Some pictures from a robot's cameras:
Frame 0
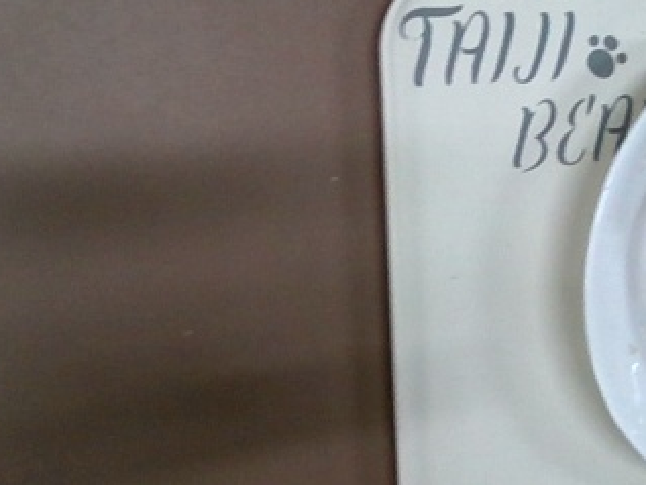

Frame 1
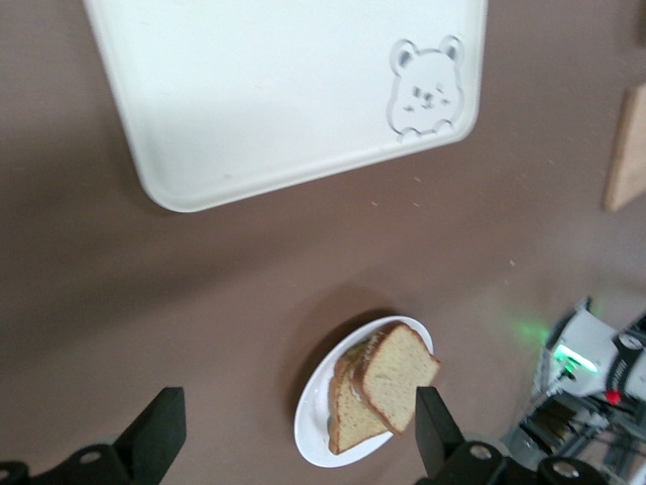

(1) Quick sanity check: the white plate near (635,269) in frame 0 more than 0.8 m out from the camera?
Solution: no
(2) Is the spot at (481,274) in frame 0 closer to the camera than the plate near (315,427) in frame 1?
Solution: yes
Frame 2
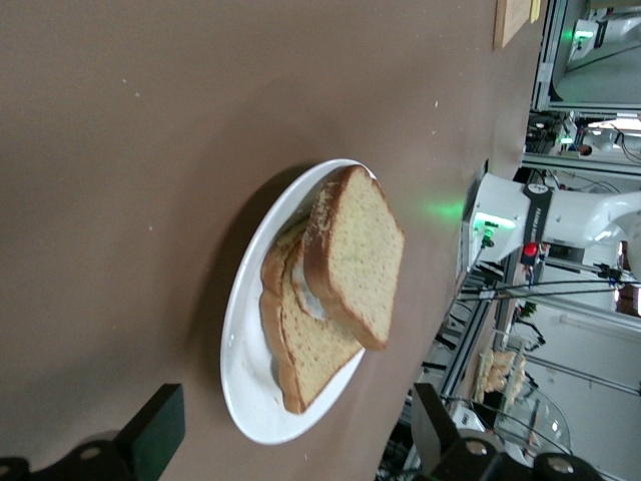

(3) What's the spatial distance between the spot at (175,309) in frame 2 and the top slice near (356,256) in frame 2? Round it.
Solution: 0.12 m
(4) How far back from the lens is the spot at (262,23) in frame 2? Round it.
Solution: 0.23 m
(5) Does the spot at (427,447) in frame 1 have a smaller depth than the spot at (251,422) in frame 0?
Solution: yes
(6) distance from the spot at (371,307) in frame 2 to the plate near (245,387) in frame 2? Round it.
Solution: 0.11 m
